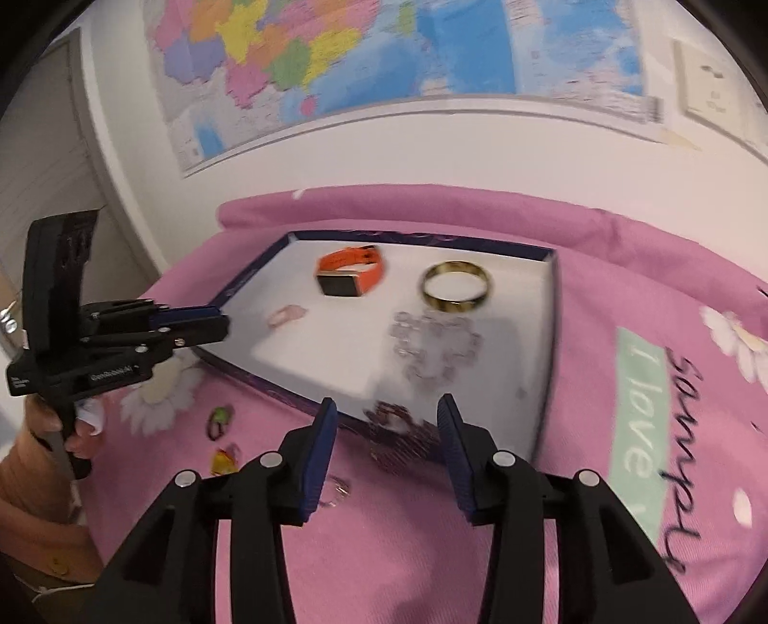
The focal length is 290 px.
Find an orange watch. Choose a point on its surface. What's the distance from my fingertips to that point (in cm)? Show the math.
Where the fingertips would meet: pixel (388, 412), depth ≈ 12.9 cm
Orange watch: pixel (334, 282), depth ≈ 25.6 cm
Ahead = object depth − fingertip depth = 25.6 − 12.9 = 12.7 cm
Right of the fingertips ≈ -4.7 cm
Down from the fingertips ≈ -8.0 cm
Total distance = √(ahead² + right² + down²) = √(12.7² + (-4.7)² + (-8.0)²) = 15.7 cm
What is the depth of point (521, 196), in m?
0.27
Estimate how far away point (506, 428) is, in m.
0.15
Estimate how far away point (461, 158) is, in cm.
28.3
